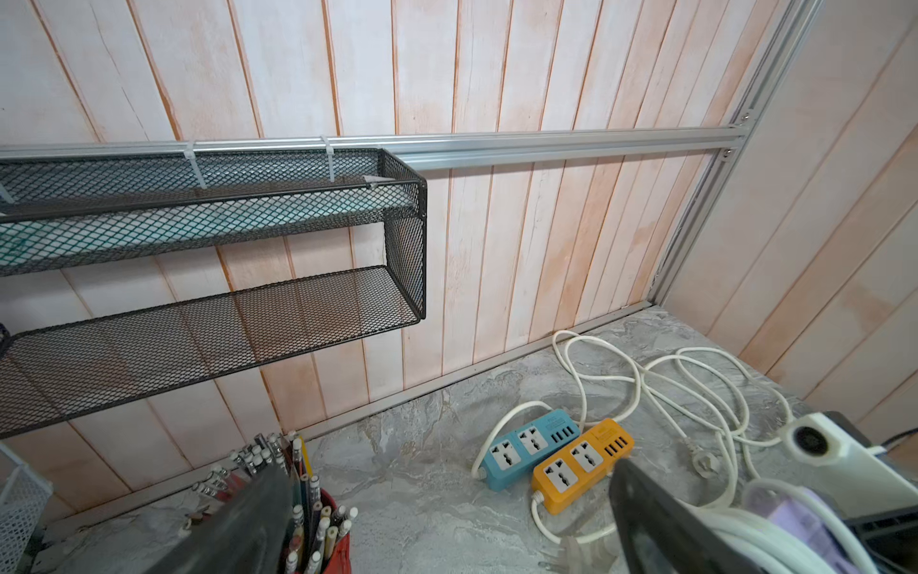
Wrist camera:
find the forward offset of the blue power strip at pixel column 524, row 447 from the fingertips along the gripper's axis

~25.7 cm.

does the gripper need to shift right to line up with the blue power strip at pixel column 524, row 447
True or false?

True.

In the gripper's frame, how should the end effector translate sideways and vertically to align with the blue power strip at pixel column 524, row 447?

10.6 cm to the right, then 30.5 cm down.

